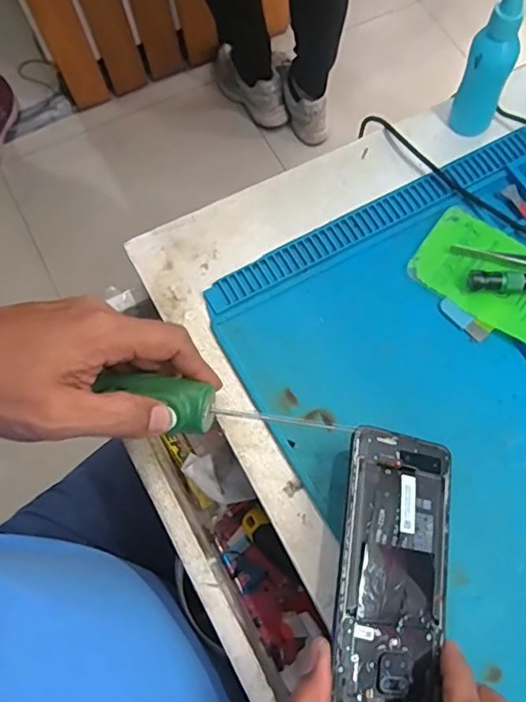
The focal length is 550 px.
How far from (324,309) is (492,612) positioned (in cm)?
23.5

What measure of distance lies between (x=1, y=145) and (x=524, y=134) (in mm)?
1361

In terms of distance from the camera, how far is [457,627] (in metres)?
0.312

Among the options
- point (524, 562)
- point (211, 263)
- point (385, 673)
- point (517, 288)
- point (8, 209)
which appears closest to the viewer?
point (385, 673)

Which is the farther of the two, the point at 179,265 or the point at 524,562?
the point at 179,265

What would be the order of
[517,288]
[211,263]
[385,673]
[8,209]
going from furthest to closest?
1. [8,209]
2. [211,263]
3. [517,288]
4. [385,673]

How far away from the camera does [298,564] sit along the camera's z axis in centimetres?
34.0

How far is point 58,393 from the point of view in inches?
11.48

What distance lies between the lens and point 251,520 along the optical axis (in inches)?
16.88

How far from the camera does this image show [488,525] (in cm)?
34.0

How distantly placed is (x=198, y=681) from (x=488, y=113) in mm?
486

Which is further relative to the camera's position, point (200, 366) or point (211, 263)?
point (211, 263)

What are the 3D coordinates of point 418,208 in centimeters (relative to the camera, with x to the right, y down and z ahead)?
(12.4, -11.1, 43.5)

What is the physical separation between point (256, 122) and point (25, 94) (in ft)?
2.064

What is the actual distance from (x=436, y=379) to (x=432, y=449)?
2.32 inches

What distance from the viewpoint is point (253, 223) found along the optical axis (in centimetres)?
44.4

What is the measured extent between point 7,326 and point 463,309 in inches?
11.66

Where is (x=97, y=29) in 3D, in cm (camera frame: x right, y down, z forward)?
(-37.5, -73.9, 141.4)

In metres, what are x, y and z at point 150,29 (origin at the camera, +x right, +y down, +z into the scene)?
(-0.257, -0.754, 1.427)

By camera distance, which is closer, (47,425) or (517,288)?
(47,425)

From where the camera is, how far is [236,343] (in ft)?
1.313

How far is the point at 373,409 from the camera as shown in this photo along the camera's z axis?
37.9cm

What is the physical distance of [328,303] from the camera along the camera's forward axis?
40.9 cm
